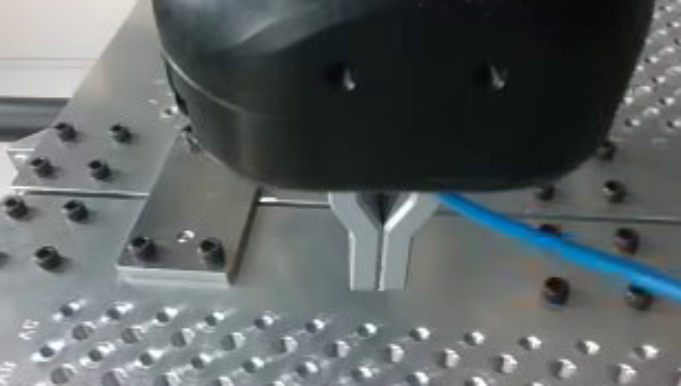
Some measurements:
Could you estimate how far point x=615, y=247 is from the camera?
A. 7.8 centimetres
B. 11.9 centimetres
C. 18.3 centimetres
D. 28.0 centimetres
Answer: D. 28.0 centimetres
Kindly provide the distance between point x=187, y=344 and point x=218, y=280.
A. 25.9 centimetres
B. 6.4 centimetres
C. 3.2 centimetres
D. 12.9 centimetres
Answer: C. 3.2 centimetres
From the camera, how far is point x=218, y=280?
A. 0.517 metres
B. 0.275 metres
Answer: B. 0.275 metres
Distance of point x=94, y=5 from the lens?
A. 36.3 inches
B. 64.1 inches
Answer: B. 64.1 inches
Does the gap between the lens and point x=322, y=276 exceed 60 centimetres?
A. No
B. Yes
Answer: A. No
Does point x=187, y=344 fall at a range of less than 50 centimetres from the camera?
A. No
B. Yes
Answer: B. Yes
